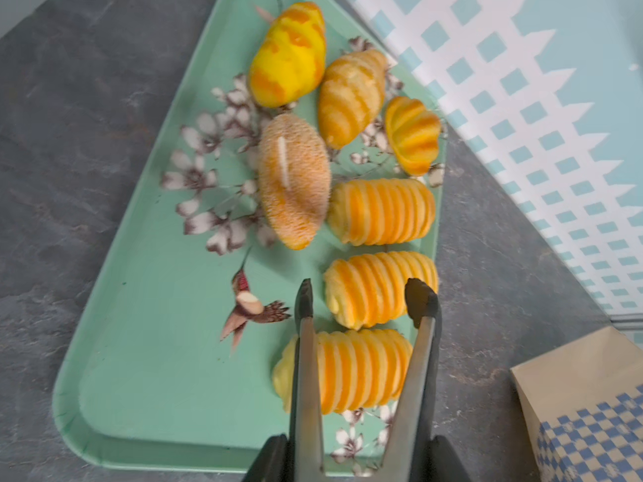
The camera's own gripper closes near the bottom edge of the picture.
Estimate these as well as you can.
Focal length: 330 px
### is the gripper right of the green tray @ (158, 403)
Yes.

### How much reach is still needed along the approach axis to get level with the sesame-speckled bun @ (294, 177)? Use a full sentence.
The forward offset of the sesame-speckled bun @ (294, 177) from the gripper's fingertips along the gripper's axis is 214mm.

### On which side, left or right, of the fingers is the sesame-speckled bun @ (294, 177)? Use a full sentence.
With the gripper as reference, the sesame-speckled bun @ (294, 177) sits to the left.

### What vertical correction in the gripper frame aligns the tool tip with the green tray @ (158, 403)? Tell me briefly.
It's 97mm down.

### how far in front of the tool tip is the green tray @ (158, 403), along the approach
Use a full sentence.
The remaining forward travel before the fingers are even with the green tray @ (158, 403) is 110mm.

